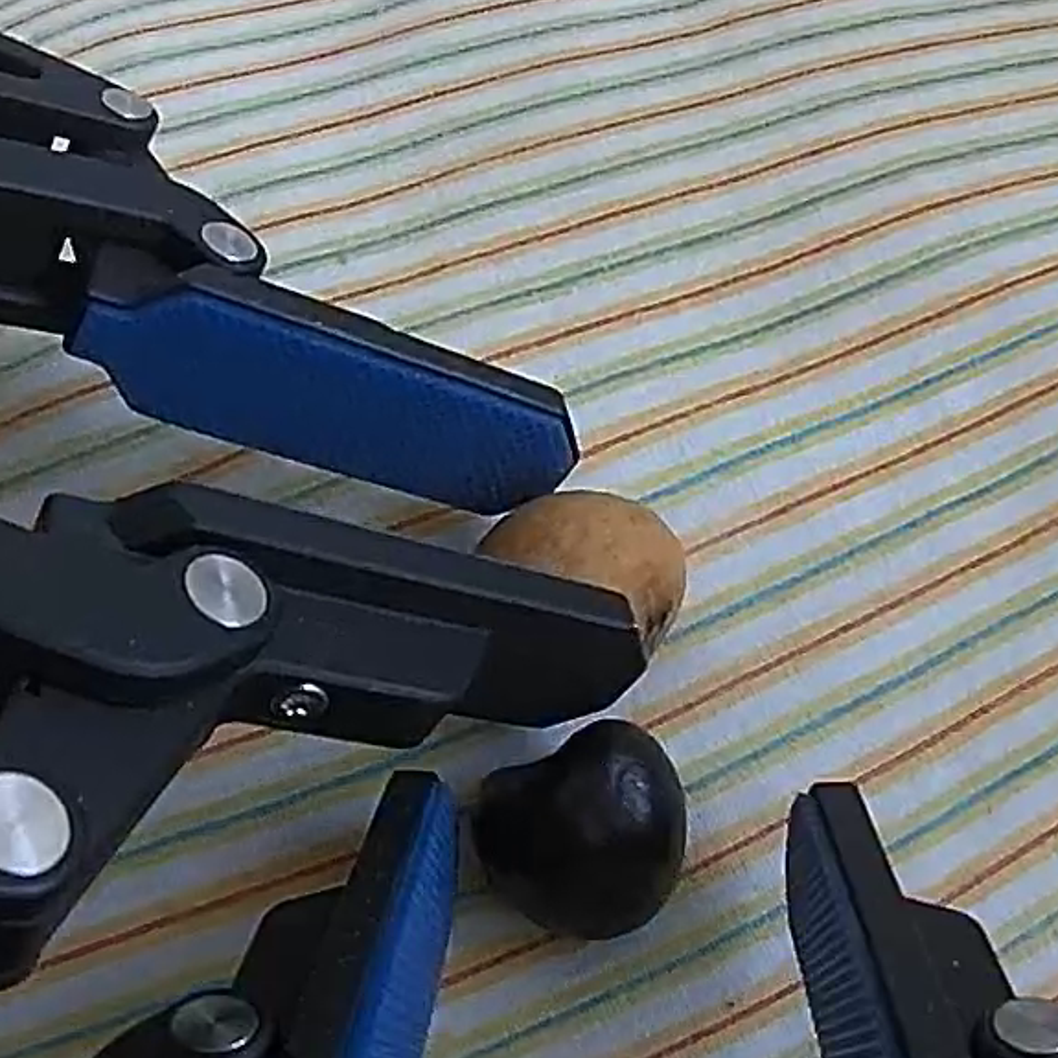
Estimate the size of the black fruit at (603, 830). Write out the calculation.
Real size ≈ 2.3 cm
Edges: (492, 886), (683, 791)
Apparent size = sqrt((683 - 492)^2 + (886 - 791)^2) = 213 px
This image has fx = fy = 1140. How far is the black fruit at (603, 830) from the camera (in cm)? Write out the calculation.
Depth = focal length * real size / apparent size = 1140 * 2.3 / 213 = 12.3 cm
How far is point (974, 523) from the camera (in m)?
0.15
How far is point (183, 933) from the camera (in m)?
0.12
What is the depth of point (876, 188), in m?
0.17
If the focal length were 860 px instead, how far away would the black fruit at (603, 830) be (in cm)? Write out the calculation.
Depth = focal length * real size / apparent size = 860 * 2.3 / 213 = 9.3 cm
